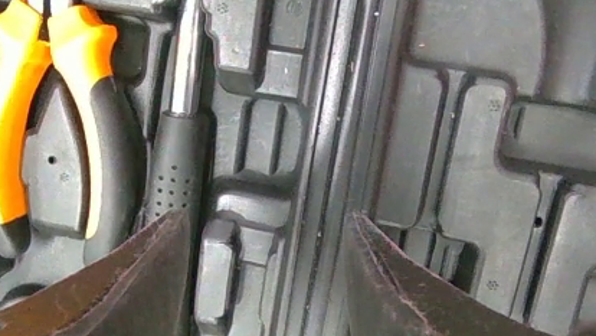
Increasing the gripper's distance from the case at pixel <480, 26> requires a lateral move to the left.
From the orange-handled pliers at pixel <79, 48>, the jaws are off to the right as seen in the photo.
